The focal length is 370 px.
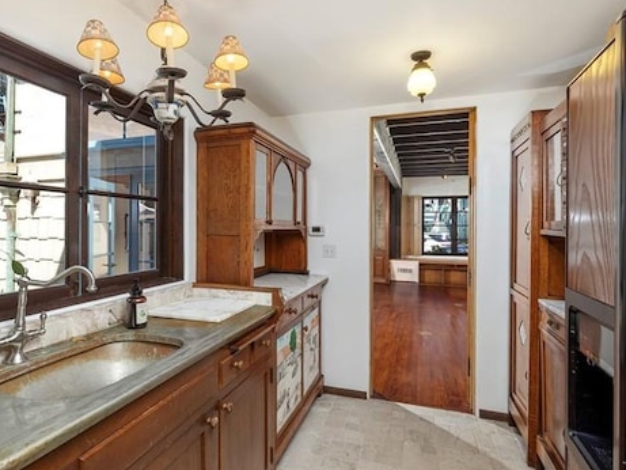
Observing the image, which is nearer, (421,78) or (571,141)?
(571,141)

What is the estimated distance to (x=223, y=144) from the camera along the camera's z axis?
2252mm

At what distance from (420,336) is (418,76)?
11.7 ft

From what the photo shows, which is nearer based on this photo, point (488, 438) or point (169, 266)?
point (169, 266)

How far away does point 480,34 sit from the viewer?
6.82 ft

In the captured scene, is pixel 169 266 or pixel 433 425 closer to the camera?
pixel 169 266

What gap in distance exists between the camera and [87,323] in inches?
56.7

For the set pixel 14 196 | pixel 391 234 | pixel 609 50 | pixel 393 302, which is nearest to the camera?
pixel 609 50

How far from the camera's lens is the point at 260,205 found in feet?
7.85

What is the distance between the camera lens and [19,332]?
1.12 meters

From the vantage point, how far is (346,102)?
3.08 metres

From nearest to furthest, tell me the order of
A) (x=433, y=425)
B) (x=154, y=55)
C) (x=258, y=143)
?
1. (x=154, y=55)
2. (x=258, y=143)
3. (x=433, y=425)

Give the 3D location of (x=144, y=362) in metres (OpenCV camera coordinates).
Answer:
(-0.68, 0.51, 1.43)

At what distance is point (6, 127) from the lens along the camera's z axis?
1.33 meters

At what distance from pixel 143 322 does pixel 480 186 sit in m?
2.57

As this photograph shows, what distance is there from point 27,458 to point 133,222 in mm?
1458

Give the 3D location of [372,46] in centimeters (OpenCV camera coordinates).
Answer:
(33, -109, 215)

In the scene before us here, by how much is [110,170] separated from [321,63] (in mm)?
1424

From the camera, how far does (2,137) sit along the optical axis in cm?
132

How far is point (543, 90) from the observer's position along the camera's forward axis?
9.47ft

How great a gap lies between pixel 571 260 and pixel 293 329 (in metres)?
1.61

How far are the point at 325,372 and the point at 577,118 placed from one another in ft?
8.65

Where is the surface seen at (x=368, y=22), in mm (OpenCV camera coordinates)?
(273, -1084, 1892)
